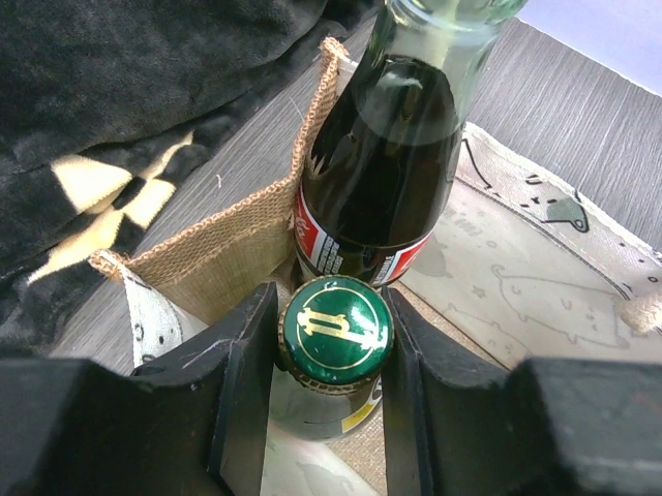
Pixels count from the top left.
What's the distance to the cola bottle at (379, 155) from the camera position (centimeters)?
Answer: 10.9 centimeters
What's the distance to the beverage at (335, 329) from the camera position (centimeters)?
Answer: 9.9 centimeters
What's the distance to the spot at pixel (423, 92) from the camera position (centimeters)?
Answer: 9.3 centimeters
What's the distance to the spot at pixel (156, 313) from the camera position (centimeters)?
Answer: 12.8 centimeters
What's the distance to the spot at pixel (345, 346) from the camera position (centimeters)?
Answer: 9.8 centimeters
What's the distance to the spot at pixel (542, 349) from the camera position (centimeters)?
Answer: 22.9 centimeters
